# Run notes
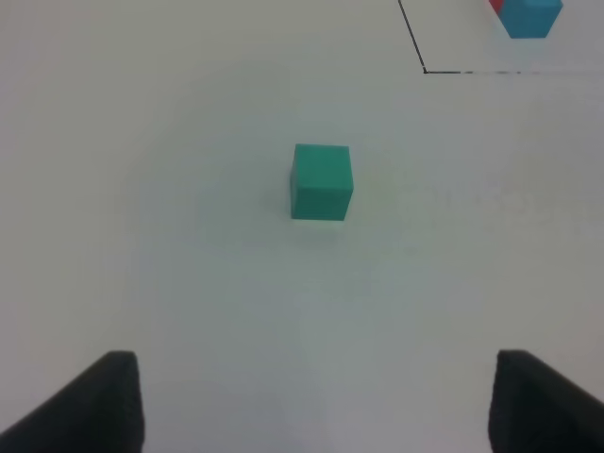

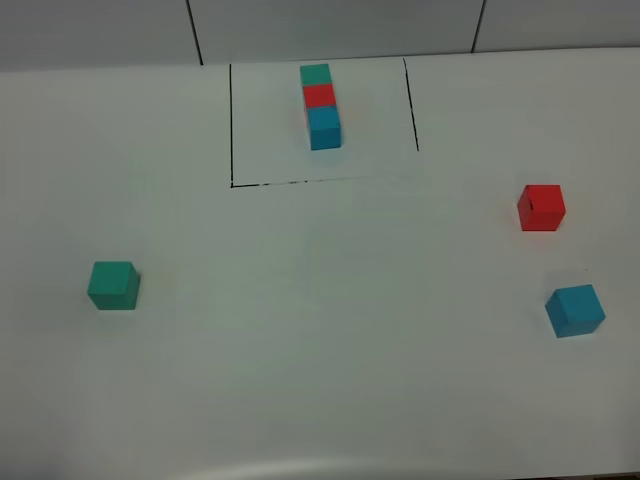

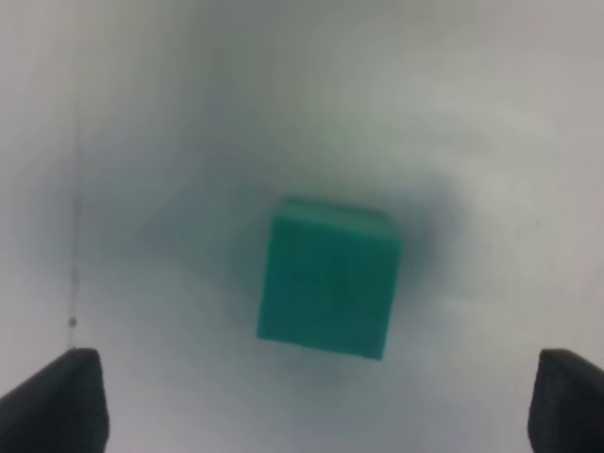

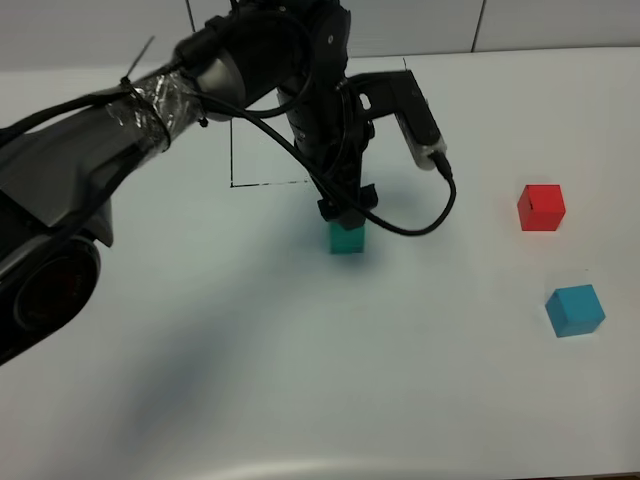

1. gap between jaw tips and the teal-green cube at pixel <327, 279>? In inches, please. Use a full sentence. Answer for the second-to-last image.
The gap from the gripper tips to the teal-green cube at pixel <327, 279> is around 2.5 inches.
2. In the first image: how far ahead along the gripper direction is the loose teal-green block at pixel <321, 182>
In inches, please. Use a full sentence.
Moving straight along its axis, the tool tip reaches the level of the loose teal-green block at pixel <321, 182> after 10.8 inches.
